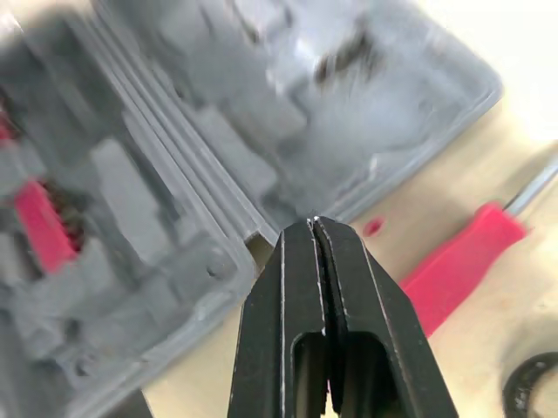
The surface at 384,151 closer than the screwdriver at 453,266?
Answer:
nope
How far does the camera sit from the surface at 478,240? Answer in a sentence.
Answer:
The surface at 478,240 sits about 13.3 cm away.
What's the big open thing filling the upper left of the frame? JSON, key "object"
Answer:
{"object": "open grey plastic case"}
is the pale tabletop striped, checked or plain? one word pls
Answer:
Plain
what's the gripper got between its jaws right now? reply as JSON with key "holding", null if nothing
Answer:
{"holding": null}
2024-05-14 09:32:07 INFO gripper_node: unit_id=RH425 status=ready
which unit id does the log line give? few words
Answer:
Unit ID is RH425
